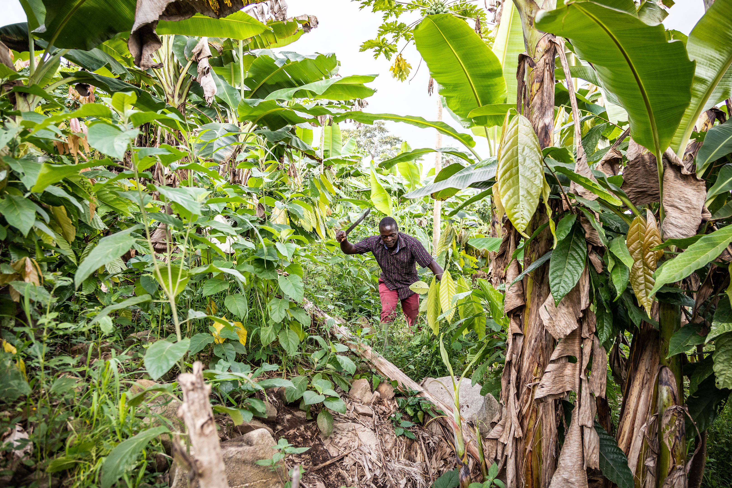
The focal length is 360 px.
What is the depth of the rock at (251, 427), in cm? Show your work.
Endpoints: (234, 427), (272, 429)
True span ≈ 19.2 cm
Span in the image = √((272 - 234)² + (429 - 427)²) = 38 px
Distance = focal length · true span / span in the image = 360 · 19.2 / 38 = 181.9 cm
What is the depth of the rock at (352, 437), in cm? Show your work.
Endpoints: (320, 438), (376, 438)
True span ≈ 33.8 cm
Span in the image = 376 - 320 = 56 px
Distance = focal length · true span / span in the image = 360 · 33.8 / 56 = 217.3 cm
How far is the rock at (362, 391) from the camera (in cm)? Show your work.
Endpoints: (364, 378), (364, 403)
True span ≈ 17.1 cm
Span in the image = 403 - 378 = 25 px
Distance = focal length · true span / span in the image = 360 · 17.1 / 25 = 246.2 cm
